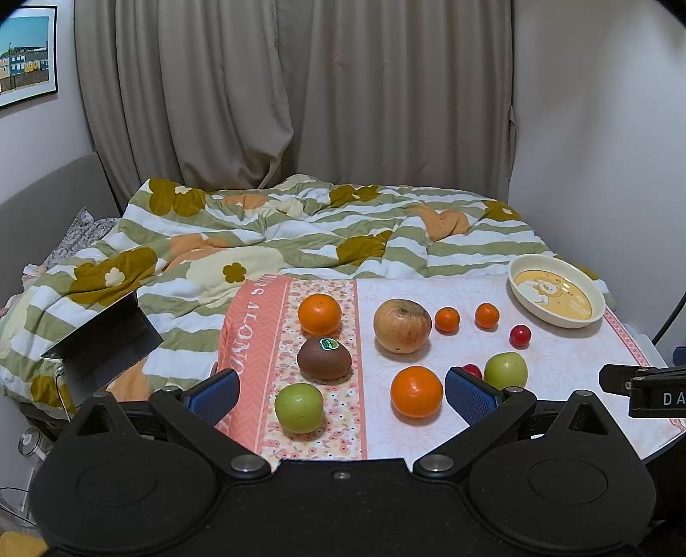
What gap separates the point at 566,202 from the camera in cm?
100.9

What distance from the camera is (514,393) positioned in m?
0.09

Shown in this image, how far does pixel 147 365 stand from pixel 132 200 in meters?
0.74

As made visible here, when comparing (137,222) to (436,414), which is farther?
(137,222)

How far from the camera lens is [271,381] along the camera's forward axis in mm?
374

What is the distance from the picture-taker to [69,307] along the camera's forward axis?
66.3cm

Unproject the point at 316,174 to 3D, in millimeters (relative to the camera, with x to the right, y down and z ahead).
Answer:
(-135, -620, 1522)

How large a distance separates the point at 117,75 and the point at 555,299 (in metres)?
1.91

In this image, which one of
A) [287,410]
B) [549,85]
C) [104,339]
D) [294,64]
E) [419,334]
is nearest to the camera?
[287,410]

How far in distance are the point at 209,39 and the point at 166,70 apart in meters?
0.24

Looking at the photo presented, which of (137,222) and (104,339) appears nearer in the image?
(104,339)

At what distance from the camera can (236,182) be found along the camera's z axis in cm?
140.7

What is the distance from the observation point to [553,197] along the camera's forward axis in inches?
42.95

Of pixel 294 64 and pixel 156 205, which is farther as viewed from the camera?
pixel 294 64

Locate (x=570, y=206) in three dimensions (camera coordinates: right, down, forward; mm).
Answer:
(892, -362, 987)

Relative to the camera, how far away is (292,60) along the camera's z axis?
1.14 m

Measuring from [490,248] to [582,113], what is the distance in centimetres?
67.6

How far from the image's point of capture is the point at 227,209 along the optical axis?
3.577 ft

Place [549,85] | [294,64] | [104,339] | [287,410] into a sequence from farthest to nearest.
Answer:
[294,64] > [549,85] > [104,339] > [287,410]

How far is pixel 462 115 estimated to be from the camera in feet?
4.43

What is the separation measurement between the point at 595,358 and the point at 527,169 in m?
1.22

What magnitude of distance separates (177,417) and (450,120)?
1.68 m

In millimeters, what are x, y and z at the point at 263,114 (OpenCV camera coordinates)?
(-347, -806, 1206)
